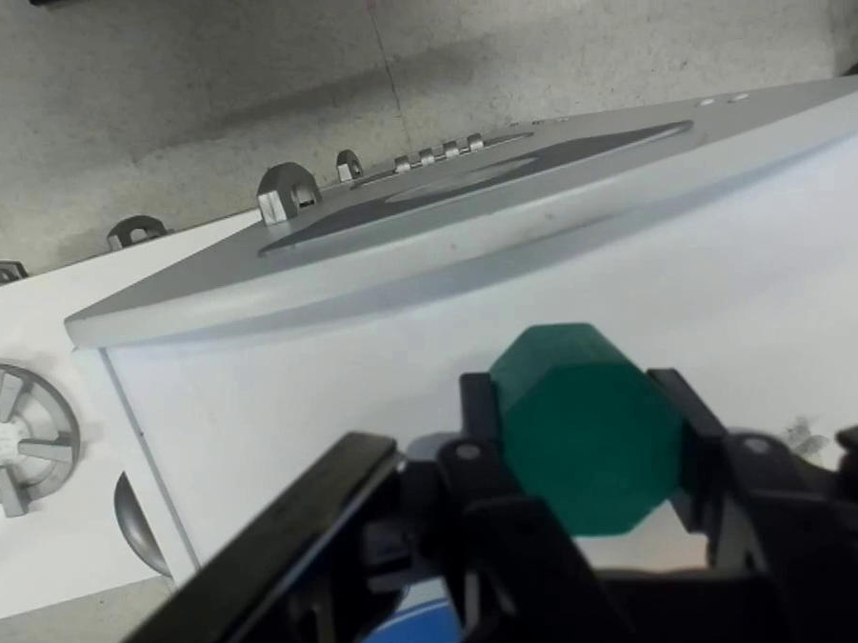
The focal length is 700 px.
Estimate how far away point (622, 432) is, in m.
0.146
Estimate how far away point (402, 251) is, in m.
0.167
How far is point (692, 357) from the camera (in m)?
0.223
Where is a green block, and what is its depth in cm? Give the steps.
Location: (591, 432)
Opposite edges: (506, 349), (661, 504)
Size in pixels = √((661 - 506)² + (504 - 349)²) = 219 px
Real size ≈ 4.9 cm
Depth = focal length · real size / size in pixels = 700 · 4.9 / 219 = 15.7 cm
